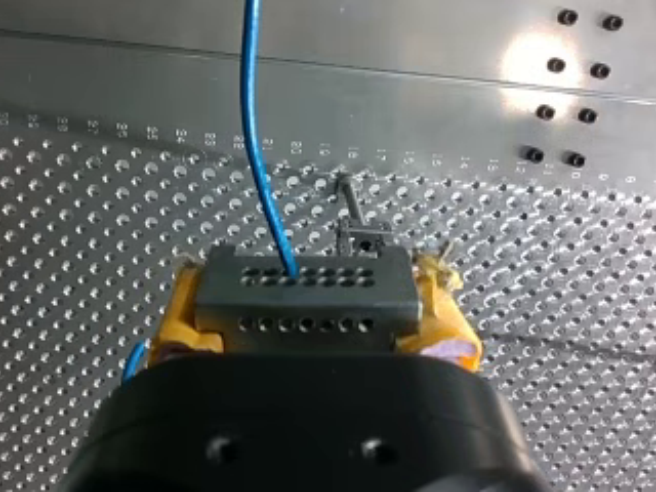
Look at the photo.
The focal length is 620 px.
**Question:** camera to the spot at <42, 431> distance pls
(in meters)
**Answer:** 0.505 meters

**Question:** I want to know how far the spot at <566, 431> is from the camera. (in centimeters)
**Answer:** 52.9 centimeters

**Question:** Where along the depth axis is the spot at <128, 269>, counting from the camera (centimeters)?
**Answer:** 46.1 centimeters

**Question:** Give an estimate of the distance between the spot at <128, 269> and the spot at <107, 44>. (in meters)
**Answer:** 0.160 meters

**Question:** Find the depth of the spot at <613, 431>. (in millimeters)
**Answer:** 532 millimeters

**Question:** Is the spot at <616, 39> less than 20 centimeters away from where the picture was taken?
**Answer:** No

